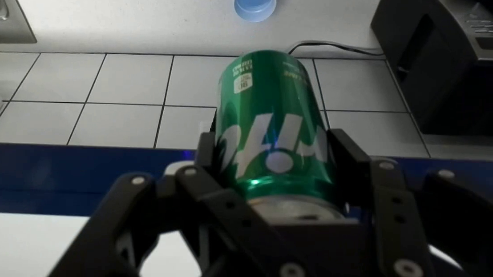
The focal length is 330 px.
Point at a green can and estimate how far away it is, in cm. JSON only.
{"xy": [276, 166], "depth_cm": 12.5}
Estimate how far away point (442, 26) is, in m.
0.591
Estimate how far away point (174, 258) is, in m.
0.310
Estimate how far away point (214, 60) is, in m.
0.946
